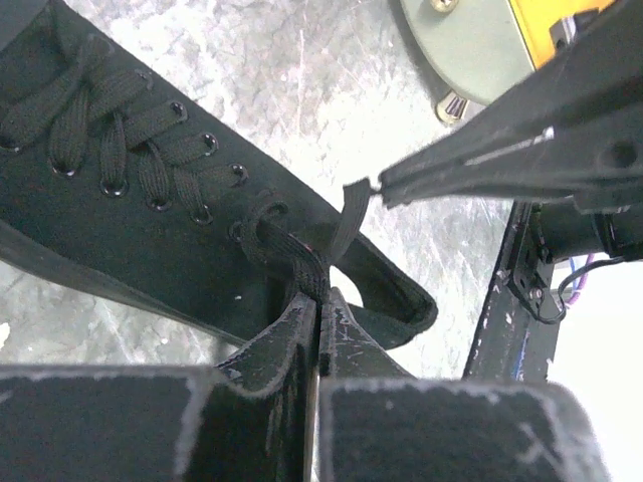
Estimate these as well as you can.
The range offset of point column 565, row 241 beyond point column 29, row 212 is 284mm.
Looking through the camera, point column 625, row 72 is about 111mm away.
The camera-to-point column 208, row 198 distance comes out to 170mm.
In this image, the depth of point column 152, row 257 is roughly 167mm.
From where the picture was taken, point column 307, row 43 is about 296mm away.
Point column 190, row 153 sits 168mm from the camera.
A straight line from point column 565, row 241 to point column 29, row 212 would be 447mm long.
